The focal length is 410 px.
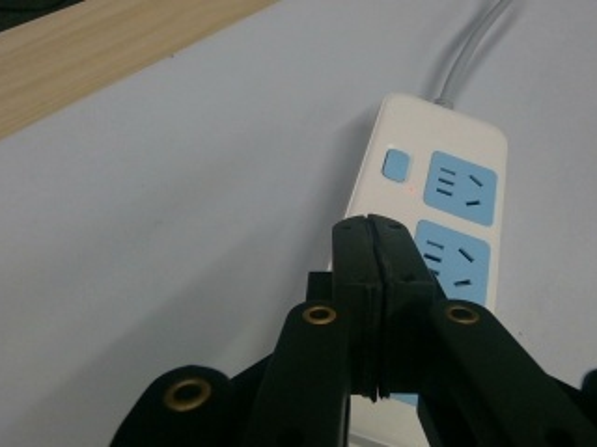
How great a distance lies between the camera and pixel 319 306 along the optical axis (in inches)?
2.90

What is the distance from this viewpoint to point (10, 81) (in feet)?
0.83

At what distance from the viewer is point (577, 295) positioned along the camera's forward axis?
201 mm

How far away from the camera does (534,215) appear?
0.728ft

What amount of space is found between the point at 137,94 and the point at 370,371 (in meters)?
0.21

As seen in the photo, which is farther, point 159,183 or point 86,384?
point 159,183

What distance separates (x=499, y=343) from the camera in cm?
6.2

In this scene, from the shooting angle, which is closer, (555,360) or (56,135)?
(555,360)

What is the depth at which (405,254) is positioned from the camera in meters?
0.09

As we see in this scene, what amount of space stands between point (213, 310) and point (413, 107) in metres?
0.14

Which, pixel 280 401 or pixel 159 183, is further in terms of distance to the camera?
pixel 159 183

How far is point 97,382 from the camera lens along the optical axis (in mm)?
160

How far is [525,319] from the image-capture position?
0.19m

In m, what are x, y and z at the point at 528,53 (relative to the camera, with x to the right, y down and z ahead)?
(0.174, -0.129, 0.292)

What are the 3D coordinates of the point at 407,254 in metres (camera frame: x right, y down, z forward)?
(0.024, 0.007, 0.088)

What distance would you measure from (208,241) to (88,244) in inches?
2.01

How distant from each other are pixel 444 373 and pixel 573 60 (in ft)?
1.10

